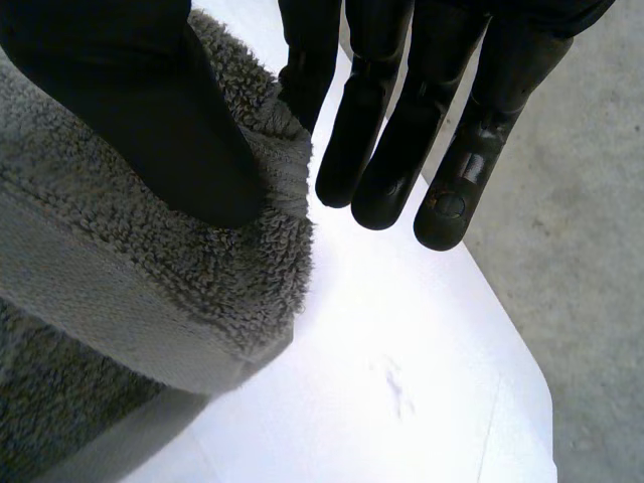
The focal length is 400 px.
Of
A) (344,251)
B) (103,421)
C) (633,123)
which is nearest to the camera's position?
(103,421)

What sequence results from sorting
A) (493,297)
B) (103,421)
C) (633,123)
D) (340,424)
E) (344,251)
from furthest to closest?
1. (493,297)
2. (633,123)
3. (344,251)
4. (340,424)
5. (103,421)

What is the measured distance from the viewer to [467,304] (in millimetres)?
507

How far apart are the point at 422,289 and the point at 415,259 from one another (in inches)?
1.59

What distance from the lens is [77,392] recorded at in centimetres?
15.1

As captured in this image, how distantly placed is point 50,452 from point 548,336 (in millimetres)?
653

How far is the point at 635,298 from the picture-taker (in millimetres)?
539

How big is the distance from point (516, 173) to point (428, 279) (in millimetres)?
251

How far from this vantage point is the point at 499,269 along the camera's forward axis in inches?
24.37

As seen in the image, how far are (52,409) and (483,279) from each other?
1.932 ft

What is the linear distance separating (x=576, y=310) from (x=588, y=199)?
6.46 inches

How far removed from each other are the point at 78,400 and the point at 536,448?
490mm

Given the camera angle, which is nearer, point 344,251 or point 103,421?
point 103,421

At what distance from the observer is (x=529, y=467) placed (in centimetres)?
41.1

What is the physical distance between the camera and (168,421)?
171 mm

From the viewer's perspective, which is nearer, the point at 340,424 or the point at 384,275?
the point at 340,424

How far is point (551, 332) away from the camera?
602mm

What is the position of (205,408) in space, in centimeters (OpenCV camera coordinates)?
(-5.3, 8.0, 18.6)

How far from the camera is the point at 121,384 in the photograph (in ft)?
0.54

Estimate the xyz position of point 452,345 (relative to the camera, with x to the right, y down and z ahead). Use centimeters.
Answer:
(13.9, 11.2, 41.1)

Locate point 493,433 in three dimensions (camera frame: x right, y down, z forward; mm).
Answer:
(172, 191, 386)

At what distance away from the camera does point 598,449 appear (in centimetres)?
60.8

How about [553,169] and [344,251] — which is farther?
[553,169]
